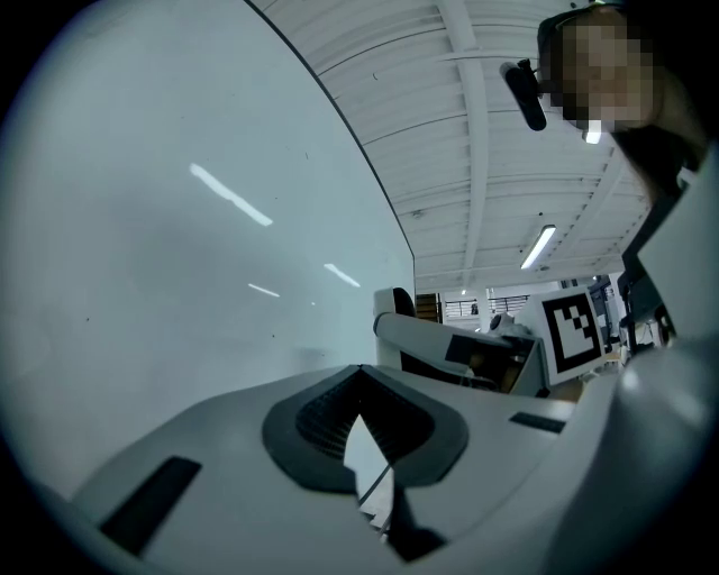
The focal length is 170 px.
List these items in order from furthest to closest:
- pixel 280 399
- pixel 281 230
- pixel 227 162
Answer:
pixel 281 230, pixel 227 162, pixel 280 399

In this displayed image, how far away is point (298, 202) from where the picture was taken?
0.212 meters

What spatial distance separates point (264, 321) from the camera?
16.1 centimetres

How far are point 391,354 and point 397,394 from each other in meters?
0.074

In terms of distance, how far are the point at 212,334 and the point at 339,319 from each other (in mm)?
189

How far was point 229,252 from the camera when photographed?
132 mm

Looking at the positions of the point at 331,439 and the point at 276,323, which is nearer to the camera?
the point at 331,439

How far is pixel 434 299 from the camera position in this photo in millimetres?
3996

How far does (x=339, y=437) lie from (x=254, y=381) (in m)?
0.110

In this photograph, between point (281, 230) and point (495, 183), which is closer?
point (281, 230)

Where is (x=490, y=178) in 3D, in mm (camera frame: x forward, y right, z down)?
(1311, 1326, -1114)

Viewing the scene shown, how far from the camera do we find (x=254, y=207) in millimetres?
154

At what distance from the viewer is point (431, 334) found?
12.2cm

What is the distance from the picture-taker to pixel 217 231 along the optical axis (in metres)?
0.121

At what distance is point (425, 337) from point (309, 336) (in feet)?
0.498

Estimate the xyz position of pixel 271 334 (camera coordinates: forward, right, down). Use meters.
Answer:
(0.166, -0.096, 0.051)

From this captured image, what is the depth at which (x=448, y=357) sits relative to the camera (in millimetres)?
110
